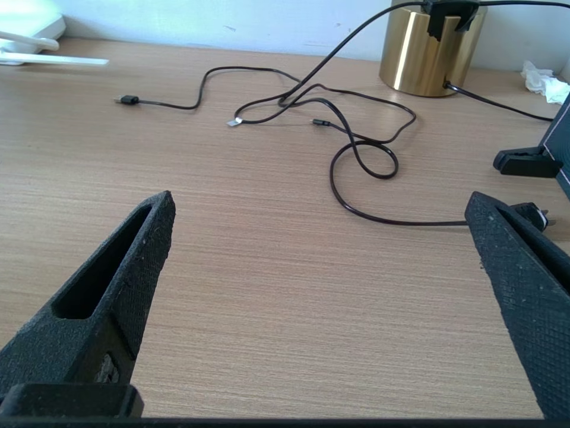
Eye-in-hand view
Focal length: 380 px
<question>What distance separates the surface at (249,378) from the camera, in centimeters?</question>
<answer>23.8</answer>
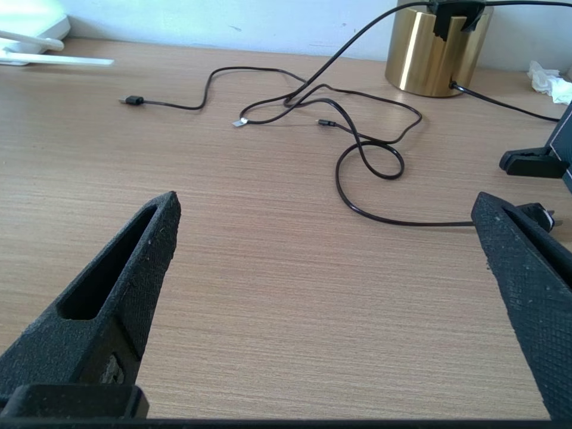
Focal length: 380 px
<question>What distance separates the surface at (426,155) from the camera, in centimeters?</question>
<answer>42.2</answer>
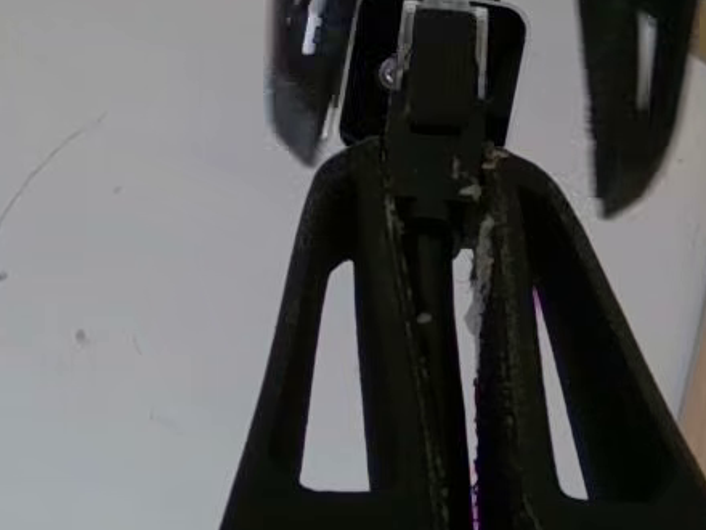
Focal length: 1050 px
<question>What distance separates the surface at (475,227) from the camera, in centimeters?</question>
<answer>11.7</answer>
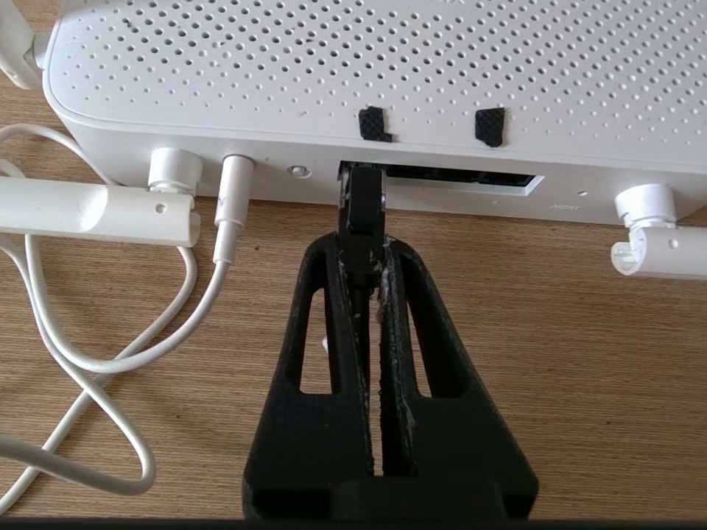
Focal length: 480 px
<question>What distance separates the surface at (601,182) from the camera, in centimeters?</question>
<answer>13.5</answer>
